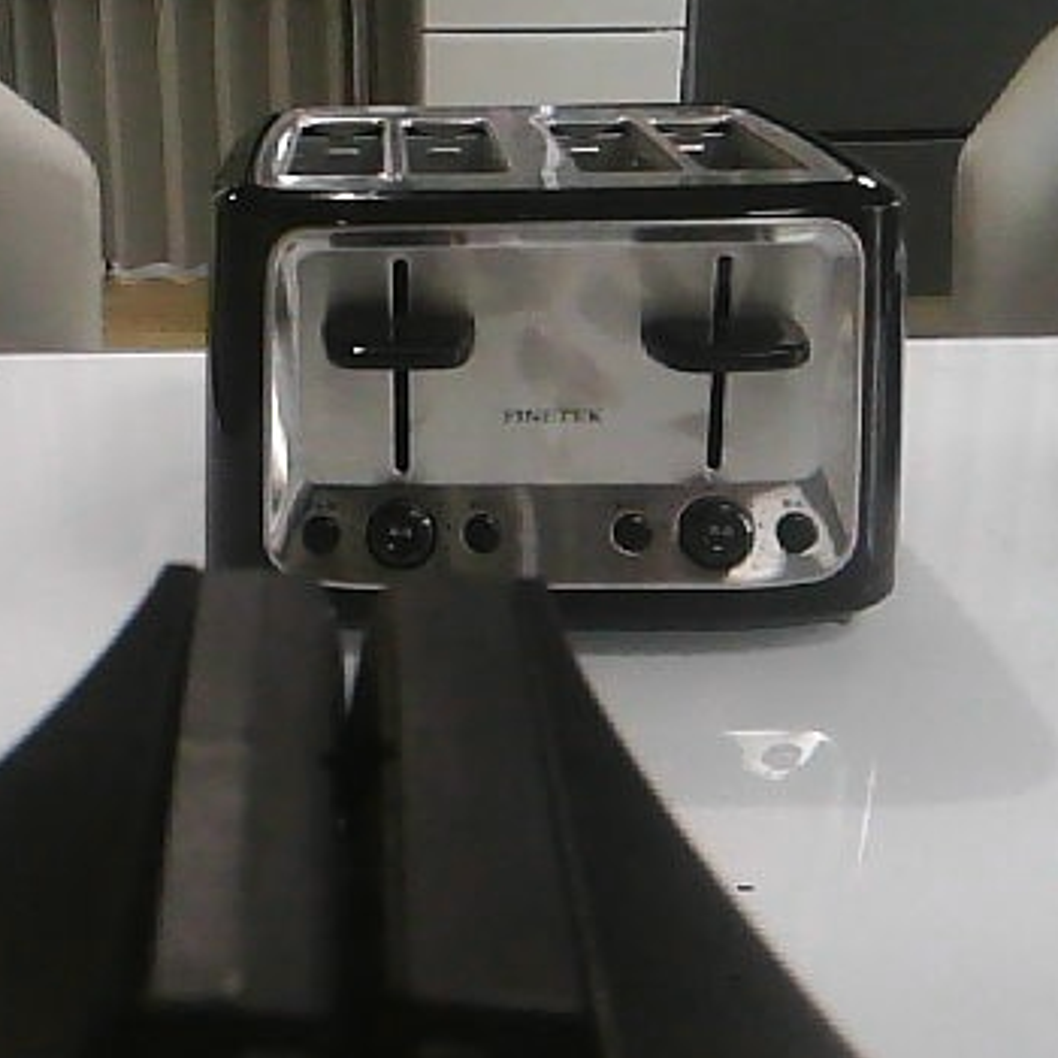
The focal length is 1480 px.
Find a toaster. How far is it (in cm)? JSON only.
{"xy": [578, 349], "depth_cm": 53.7}
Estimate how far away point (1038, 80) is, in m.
1.672
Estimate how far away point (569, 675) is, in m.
0.101
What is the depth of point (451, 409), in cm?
54.5
